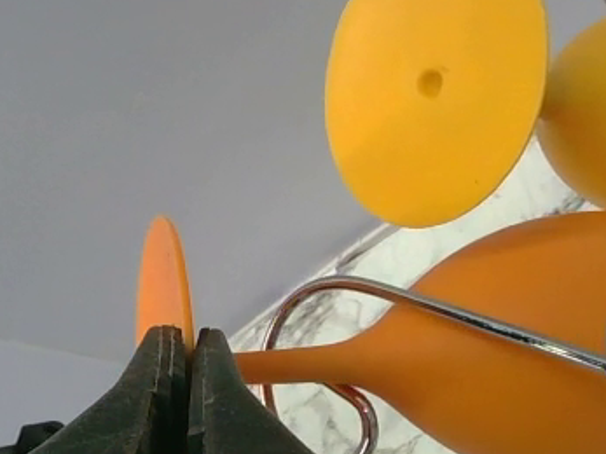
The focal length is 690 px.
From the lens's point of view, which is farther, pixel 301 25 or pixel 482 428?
pixel 301 25

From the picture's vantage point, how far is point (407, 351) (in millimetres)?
173

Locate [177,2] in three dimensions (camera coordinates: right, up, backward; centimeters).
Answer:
(-8.3, 14.7, -44.8)

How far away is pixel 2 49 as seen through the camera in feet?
1.471

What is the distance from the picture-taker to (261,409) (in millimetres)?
96

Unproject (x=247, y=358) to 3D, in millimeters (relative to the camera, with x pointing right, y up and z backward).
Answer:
(-13, -31, -160)

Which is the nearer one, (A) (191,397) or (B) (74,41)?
(A) (191,397)

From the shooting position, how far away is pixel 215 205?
2.113 feet

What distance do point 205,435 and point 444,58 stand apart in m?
0.123

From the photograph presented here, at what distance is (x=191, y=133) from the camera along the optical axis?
0.556 metres

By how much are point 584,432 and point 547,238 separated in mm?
48

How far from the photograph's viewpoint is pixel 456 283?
0.601ft

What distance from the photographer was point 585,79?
0.713 ft

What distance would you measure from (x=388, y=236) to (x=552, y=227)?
0.509 metres

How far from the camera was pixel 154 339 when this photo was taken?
13.2cm

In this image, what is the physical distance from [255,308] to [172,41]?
422 mm

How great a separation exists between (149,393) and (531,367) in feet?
0.328

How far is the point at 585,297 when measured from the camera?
0.547 feet

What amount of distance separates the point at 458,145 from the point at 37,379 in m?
0.779

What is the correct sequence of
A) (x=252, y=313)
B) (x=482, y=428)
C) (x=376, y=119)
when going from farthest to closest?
1. (x=252, y=313)
2. (x=376, y=119)
3. (x=482, y=428)

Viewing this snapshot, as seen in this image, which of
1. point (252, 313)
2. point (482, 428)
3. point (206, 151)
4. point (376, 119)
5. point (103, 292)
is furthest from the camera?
point (252, 313)

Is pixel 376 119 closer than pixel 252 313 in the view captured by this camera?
Yes

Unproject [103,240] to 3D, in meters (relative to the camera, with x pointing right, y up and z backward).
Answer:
(-0.198, -0.013, -0.663)
